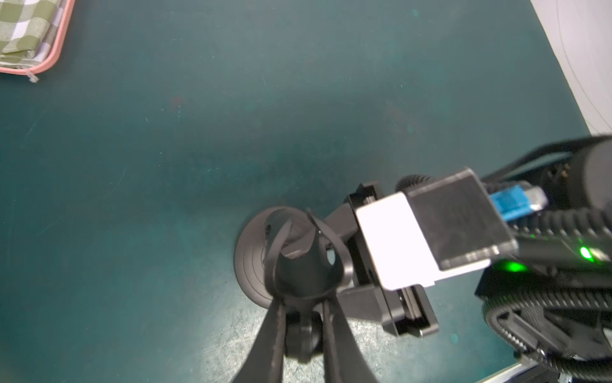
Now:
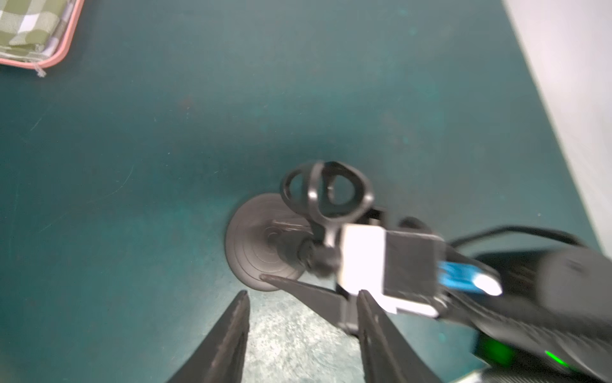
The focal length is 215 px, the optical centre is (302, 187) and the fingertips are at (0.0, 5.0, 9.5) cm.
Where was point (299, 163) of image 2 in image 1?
[296, 157]
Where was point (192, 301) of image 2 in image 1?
[194, 308]
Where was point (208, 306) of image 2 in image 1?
[212, 313]
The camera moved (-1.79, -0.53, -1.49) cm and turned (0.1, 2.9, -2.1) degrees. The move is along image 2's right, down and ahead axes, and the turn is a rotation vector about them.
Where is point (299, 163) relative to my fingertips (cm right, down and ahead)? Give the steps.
In image 1: (296, 157)
Lens distortion: small
With the camera's turn undone = (296, 157) rotated by (-0.1, -2.9, 2.1) degrees = (286, 157)
Shift in x = 286 - 299 = -13 px
Pixels from centre = 286 - 302 = -16 px
Depth = (focal length * move right - pixels from centre * move ahead) / shift = (215 * (-1.79) - (-16) * (-1.49)) / (-13) = (-384.85 - 23.84) / (-13) = -408.69 / (-13) = 31.4 cm
Right of the camera ~ -0.5 cm
Down from the camera ~ -3.3 cm
From the fingertips = (right, down, depth) - fingertips = (-0.5, -3.3, 31.4) - (0.0, 5.0, 9.5) = (-0.5, -8.3, 21.9) cm
Between the fingers? no
